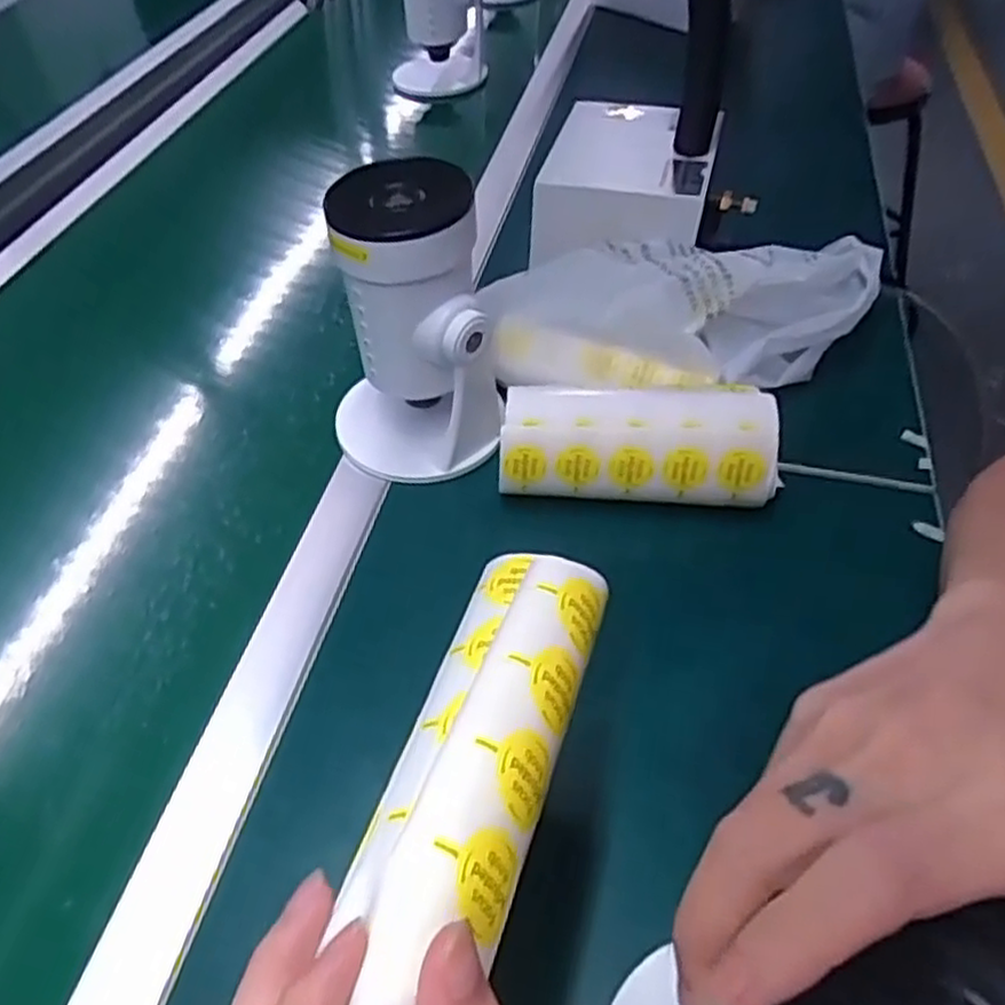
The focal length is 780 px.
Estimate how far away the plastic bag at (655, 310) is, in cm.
56.9
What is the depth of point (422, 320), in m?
0.46
